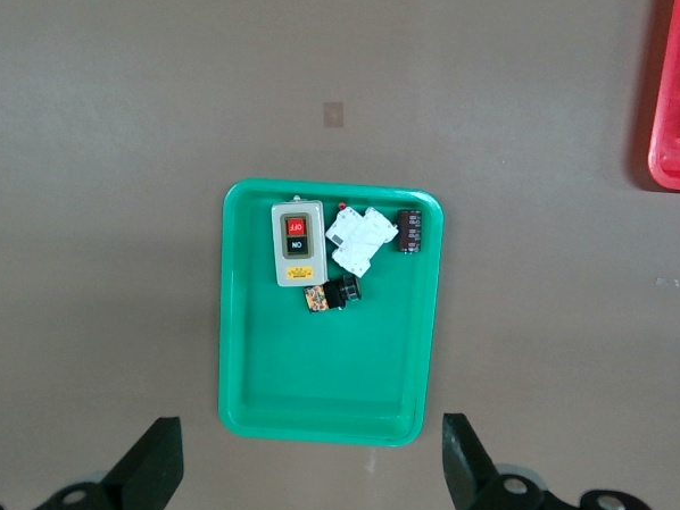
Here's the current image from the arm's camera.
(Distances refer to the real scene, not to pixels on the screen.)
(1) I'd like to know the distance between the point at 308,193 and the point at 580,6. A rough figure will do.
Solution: Approximately 385 millimetres.
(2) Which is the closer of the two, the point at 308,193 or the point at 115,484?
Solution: Going with the point at 115,484.
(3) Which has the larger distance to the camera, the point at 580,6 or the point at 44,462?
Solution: I'd go with the point at 44,462.
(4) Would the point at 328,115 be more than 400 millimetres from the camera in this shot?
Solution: yes
